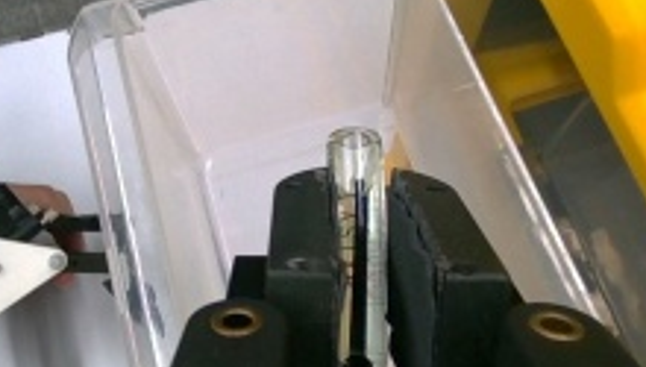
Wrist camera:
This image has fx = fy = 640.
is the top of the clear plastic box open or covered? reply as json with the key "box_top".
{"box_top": "open"}
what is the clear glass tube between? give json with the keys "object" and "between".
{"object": "clear glass tube", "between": "the two black gripper jaws"}
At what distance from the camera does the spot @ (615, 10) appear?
10.8 cm.
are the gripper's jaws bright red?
no, the gripper's jaws are black.
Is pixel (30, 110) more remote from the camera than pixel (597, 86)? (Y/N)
Y.
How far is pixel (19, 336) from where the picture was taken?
38.9 cm.
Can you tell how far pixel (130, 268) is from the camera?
12.0 cm.
